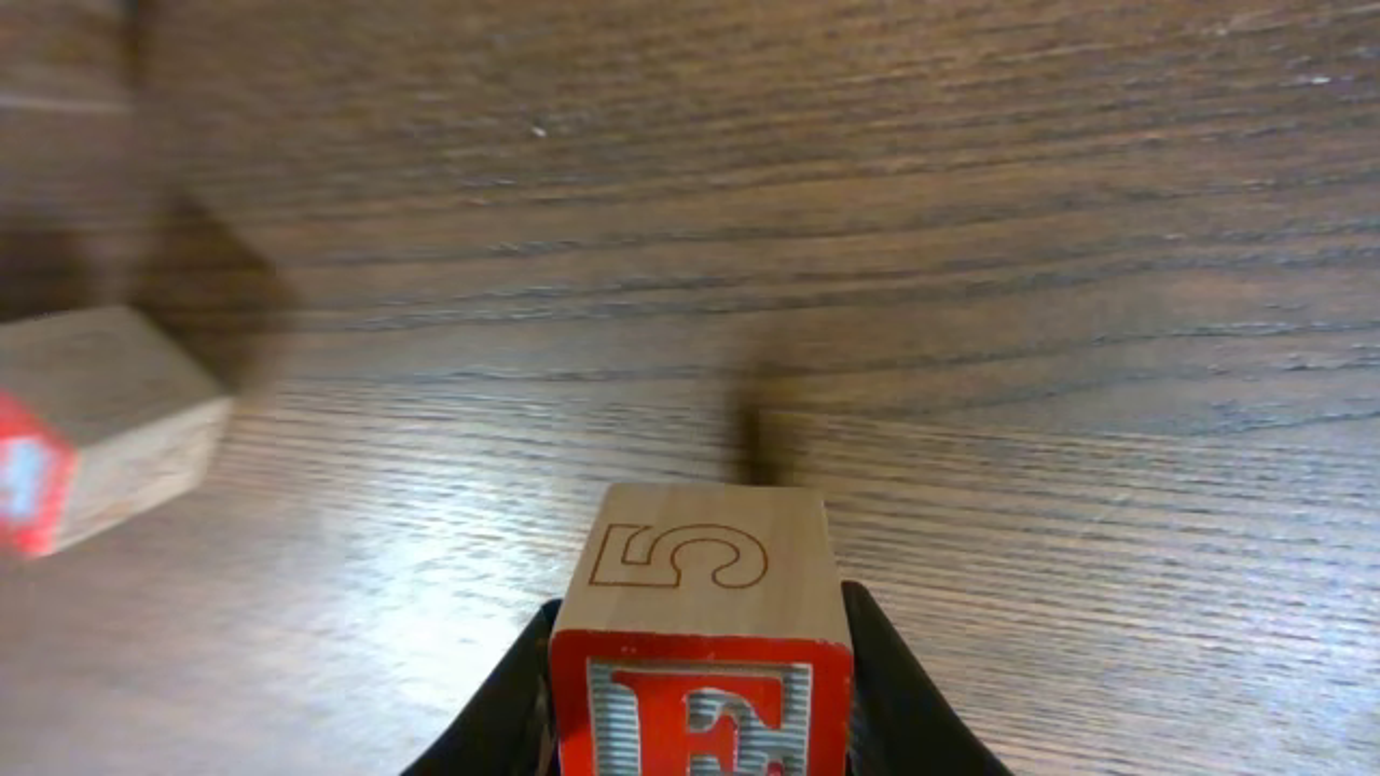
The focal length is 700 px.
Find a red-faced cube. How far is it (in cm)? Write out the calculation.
Pixel: (701, 647)
Edges: (555, 630), (846, 630)
Span in the image = 846 - 555 = 291 px
Physical span ≈ 3.0 cm
Depth = focal length · physical span / span in the image = 700 · 3.0 / 291 = 7.2 cm
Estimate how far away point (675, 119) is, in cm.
9.7
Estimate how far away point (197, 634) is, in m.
0.17
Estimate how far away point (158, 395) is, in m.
0.13
